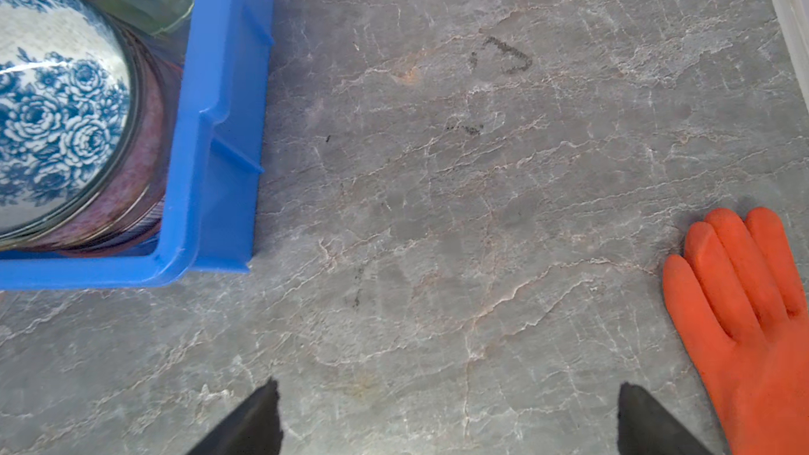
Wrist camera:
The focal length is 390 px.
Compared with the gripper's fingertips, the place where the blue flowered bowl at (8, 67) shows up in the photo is higher.
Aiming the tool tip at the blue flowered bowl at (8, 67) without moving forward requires 0.22 metres left and 0.05 metres up.
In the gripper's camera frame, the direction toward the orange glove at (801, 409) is down.
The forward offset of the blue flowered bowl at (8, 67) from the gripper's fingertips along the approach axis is 0.15 metres.
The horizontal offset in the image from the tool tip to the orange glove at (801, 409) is 0.21 metres right.
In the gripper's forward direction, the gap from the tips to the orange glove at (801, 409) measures 0.09 metres.
